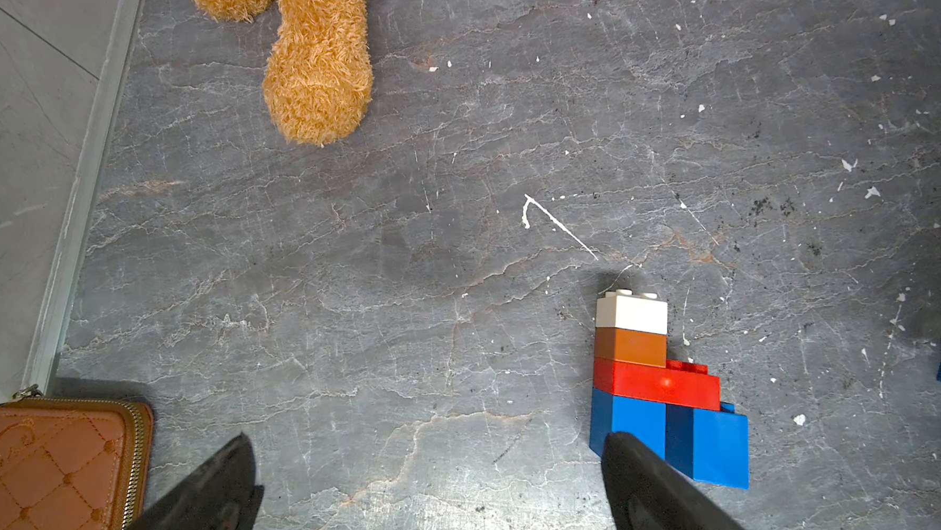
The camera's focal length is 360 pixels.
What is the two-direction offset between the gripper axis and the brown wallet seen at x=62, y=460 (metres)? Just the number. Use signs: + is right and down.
[-0.237, 0.121]
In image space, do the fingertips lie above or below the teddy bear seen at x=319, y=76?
below
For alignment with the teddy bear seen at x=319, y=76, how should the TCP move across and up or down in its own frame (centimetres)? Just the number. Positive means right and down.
[-7.4, -8.4]
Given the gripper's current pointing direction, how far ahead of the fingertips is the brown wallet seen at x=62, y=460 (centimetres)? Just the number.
8.6
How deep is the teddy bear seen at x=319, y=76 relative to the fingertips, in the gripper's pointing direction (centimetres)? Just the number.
19.7
